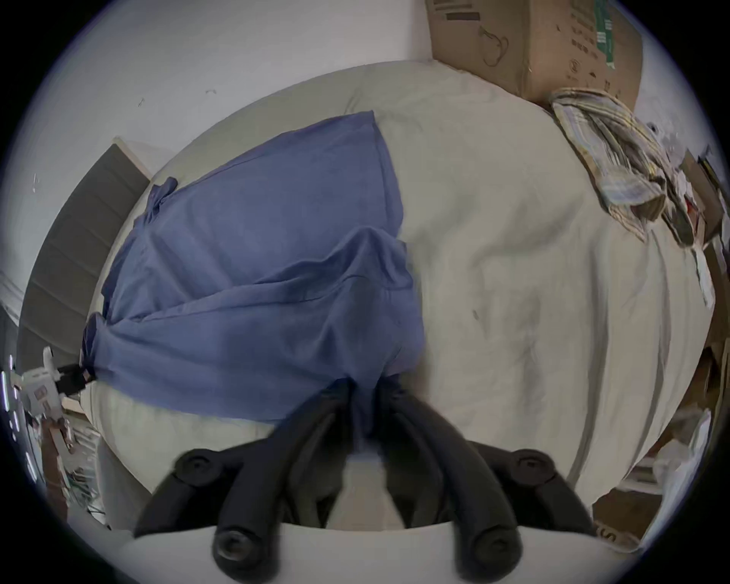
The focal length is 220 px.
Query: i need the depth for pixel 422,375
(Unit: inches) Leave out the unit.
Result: 4.4
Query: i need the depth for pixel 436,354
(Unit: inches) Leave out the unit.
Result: 4.5
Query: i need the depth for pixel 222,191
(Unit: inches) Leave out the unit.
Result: 10.1
